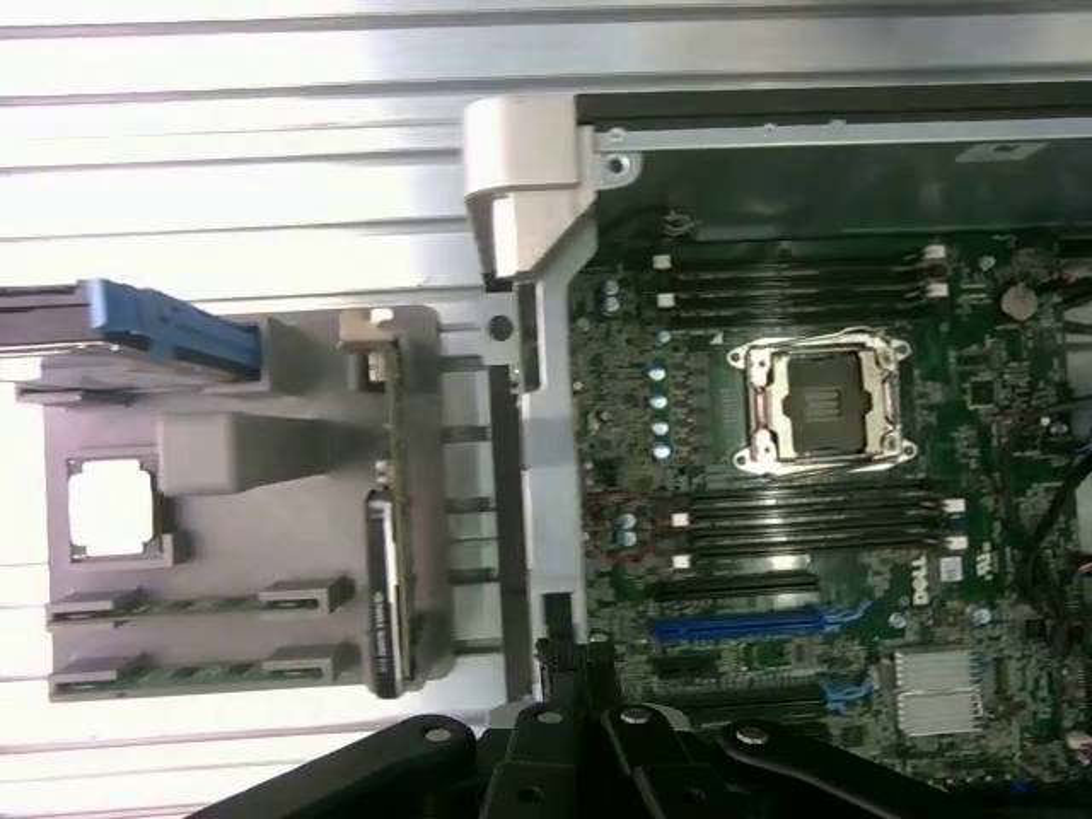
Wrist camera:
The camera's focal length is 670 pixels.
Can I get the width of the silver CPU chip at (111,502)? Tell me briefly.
Roughly 4.5 cm.

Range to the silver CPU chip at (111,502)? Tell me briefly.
Maybe 35.1 cm.

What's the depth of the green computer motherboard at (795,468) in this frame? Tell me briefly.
The depth is 36.3 cm.

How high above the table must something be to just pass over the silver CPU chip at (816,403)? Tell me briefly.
Its top is 1.9 cm up.

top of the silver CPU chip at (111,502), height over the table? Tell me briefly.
Its top is 1.6 cm up.

